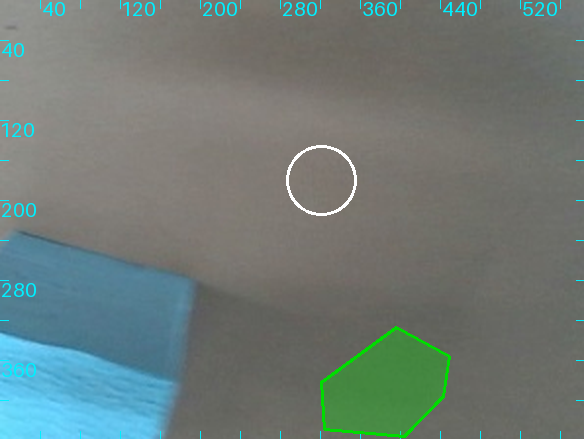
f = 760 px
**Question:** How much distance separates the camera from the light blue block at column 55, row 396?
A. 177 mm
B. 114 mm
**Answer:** A

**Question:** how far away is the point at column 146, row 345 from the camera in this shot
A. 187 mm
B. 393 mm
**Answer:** A

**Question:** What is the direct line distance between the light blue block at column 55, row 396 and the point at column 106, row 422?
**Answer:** 14 mm

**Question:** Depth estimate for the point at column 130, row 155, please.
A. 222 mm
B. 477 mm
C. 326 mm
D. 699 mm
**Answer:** A

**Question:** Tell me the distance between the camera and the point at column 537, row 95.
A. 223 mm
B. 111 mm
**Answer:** A

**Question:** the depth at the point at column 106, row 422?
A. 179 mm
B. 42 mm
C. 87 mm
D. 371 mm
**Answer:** A

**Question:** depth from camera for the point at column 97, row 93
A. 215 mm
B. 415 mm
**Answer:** A

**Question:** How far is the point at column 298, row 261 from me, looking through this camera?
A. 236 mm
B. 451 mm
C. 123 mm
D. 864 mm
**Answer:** A

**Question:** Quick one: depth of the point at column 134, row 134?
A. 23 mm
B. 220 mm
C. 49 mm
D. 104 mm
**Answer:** B

